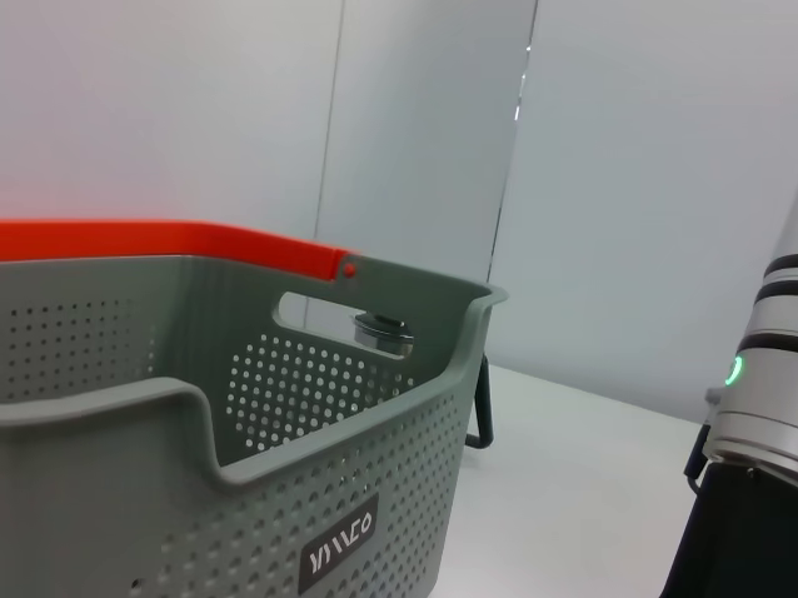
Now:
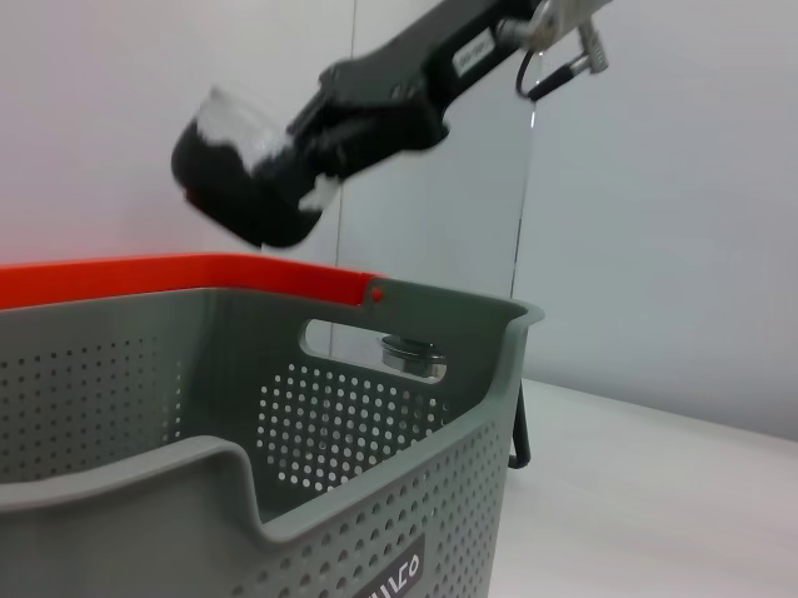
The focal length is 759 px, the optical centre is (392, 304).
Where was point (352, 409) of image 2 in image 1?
[320, 381]
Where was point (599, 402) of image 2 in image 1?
[565, 390]
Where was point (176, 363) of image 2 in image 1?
[151, 327]
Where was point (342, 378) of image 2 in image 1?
[312, 350]
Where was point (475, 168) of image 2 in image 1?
[457, 155]
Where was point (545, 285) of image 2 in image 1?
[520, 275]
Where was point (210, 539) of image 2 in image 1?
[170, 476]
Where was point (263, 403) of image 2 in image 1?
[234, 371]
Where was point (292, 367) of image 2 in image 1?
[264, 337]
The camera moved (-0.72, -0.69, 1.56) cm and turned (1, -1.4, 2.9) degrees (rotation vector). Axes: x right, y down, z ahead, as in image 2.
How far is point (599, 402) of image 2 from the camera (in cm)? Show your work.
In image 1: (565, 390)
Lens distortion: small
Without the rotation = (565, 390) rotated by (-1, 1.4, -2.9) degrees = (590, 395)
Parallax in x = 590 − 599 = -9 px, too small to triangulate
Depth by eye ≈ 92.5 cm
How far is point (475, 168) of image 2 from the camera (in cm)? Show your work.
In image 1: (457, 155)
Lens distortion: small
Without the rotation = (457, 155) rotated by (-1, 1.4, -2.9) degrees = (468, 165)
Parallax in x = 468 − 475 = -7 px, too small to triangulate
Depth by eye ≈ 88.1 cm
